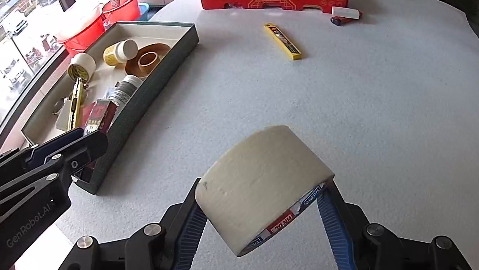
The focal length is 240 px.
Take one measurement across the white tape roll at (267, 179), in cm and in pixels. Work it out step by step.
Real size ≈ 4.9 cm
Edges: (213, 225), (306, 146)
Size in pixels = √((306 - 213)² + (225 - 146)²) = 122 px
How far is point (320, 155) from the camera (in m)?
0.24
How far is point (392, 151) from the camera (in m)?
0.24
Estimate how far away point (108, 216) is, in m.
0.21
